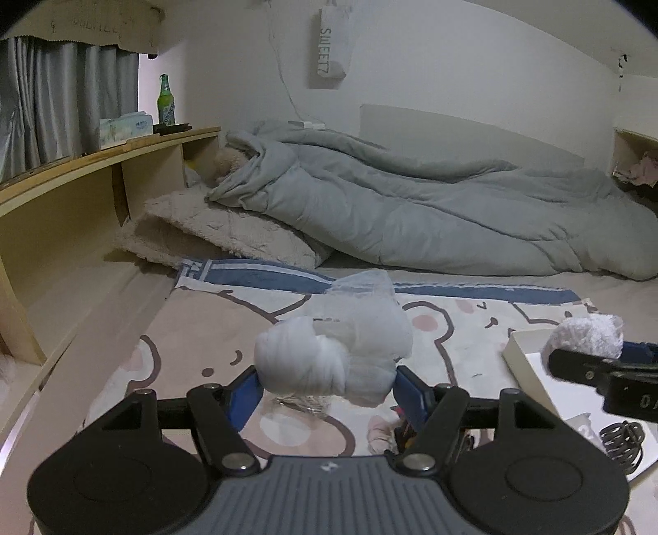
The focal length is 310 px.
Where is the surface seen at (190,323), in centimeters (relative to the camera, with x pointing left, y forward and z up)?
(23.6, 48.9, -4.0)

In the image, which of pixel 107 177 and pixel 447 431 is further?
pixel 107 177

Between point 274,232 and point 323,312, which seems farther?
point 274,232

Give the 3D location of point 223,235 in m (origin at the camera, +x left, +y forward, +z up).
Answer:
(0.220, 0.610, 0.136)

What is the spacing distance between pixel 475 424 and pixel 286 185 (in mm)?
644

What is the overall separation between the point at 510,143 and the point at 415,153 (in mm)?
460

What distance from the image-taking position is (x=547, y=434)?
0.193 ft

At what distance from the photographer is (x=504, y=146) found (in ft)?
3.47

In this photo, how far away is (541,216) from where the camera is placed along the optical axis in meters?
0.76

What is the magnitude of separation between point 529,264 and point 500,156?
2.128 feet

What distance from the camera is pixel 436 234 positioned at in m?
0.74

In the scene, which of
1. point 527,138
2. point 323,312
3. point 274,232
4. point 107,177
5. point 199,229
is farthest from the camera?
point 527,138

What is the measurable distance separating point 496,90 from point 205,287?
4.447ft

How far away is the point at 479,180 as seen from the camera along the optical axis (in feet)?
3.21

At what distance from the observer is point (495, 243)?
28.97 inches

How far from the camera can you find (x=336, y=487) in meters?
0.05

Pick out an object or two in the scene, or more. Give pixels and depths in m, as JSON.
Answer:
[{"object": "bear-print mat", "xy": [197, 329], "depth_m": 0.485}, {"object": "tissue box", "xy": [125, 127], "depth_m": 0.646}, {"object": "grey duvet", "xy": [411, 205], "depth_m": 0.788}, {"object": "wooden shelf", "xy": [82, 197], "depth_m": 0.653}, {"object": "beige pillow", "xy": [214, 234], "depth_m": 0.604}, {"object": "green bottle", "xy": [166, 101], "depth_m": 0.886}]

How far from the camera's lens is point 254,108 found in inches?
40.78
